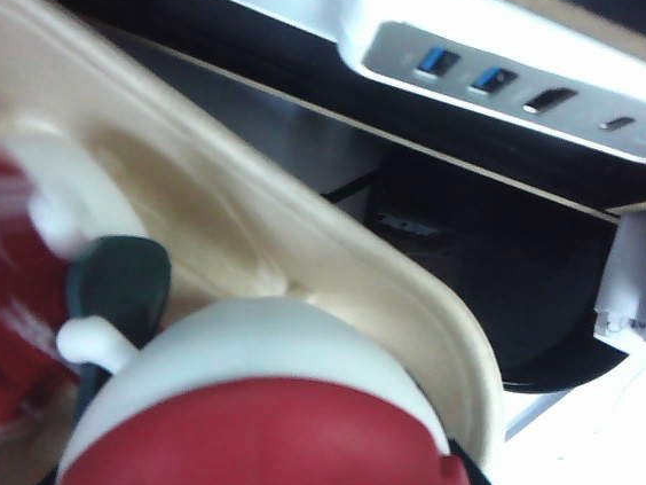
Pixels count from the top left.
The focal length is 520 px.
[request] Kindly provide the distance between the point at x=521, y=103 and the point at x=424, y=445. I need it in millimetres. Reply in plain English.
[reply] The point at x=424, y=445 lies at a distance from the point at x=521, y=103 of about 65 millimetres.
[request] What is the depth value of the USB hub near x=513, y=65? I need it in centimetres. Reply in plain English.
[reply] The depth of the USB hub near x=513, y=65 is 8.7 centimetres.
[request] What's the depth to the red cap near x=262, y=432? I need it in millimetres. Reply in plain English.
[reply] Measured from the camera, the red cap near x=262, y=432 is 69 millimetres away.
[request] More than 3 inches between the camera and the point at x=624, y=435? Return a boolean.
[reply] True
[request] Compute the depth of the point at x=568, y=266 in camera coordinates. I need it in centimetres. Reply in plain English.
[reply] The point at x=568, y=266 appears at a camera distance of 16.2 centimetres.
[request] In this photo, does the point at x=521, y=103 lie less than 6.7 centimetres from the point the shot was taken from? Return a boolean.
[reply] False
